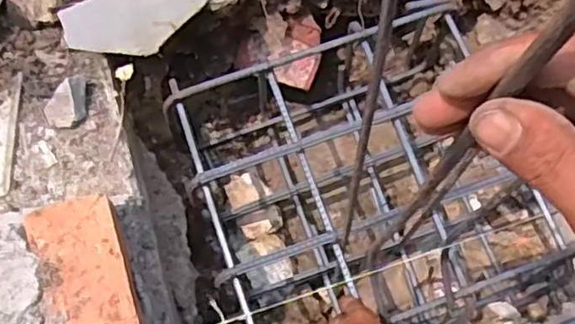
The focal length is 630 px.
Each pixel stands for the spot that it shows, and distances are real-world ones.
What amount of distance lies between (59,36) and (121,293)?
1.051 feet

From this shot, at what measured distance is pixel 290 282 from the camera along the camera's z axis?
886mm

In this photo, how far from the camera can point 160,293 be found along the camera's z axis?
629mm

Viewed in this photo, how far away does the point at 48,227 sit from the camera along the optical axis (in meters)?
0.57

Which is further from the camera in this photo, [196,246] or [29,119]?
[196,246]

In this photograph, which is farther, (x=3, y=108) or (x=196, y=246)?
(x=196, y=246)

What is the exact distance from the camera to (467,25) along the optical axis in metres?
0.95

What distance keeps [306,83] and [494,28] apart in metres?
0.27

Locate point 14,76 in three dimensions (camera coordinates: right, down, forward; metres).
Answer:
(-0.296, -0.091, 0.688)

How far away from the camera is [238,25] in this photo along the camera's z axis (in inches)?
33.16

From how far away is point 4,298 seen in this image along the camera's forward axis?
0.54 metres

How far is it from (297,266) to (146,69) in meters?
0.35

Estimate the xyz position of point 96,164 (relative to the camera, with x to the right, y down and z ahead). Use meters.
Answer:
(-0.203, 0.003, 0.669)

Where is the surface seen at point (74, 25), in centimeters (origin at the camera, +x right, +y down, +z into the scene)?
(-23.5, -14.8, 70.1)

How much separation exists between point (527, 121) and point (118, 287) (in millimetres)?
423

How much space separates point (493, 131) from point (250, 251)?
699 millimetres

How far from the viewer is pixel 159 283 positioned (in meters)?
0.64

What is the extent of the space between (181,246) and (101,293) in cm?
21.3

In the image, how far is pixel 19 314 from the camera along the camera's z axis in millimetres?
531

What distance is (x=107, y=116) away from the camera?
0.69 meters
